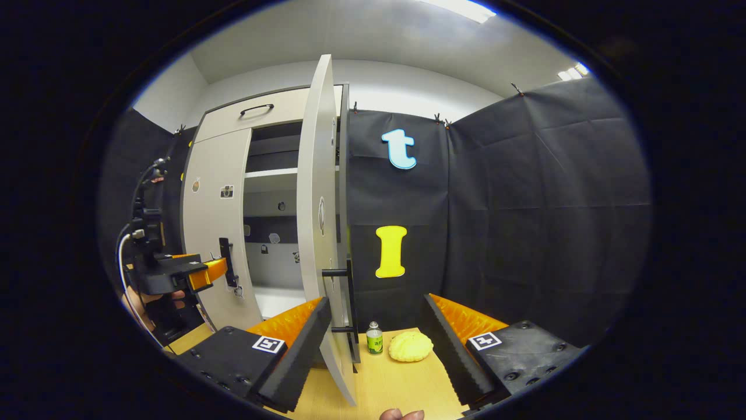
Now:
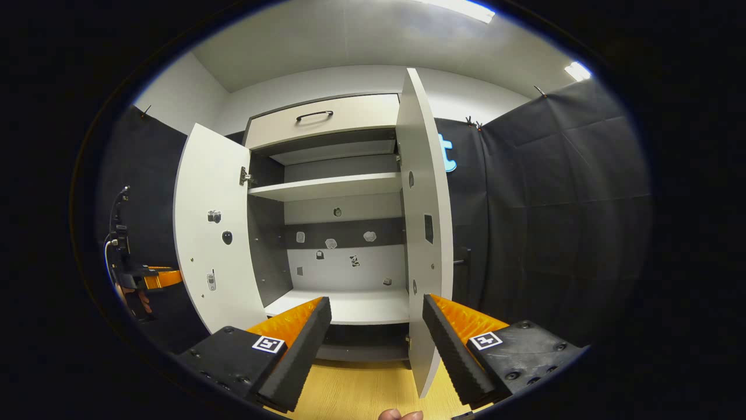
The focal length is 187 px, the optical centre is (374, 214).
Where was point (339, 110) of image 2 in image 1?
[279, 103]
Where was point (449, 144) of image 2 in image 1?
[410, 141]
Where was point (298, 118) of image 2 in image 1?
[242, 111]
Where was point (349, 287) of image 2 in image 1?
[292, 283]
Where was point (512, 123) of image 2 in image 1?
[481, 122]
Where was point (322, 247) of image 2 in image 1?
[266, 241]
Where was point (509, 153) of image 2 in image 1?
[475, 152]
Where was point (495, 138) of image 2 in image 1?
[462, 136]
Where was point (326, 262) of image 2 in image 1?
[270, 257]
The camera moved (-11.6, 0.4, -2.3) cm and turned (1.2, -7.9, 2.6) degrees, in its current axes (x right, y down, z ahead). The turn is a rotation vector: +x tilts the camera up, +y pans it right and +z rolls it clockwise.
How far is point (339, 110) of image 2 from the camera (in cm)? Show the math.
Same point in image 1: (279, 103)
Lens distortion: too large to triangulate
Depth by eye ≈ 43.6 cm
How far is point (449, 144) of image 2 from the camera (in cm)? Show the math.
Same point in image 1: (410, 141)
Lens distortion: too large to triangulate
Depth by eye ≈ 92.6 cm
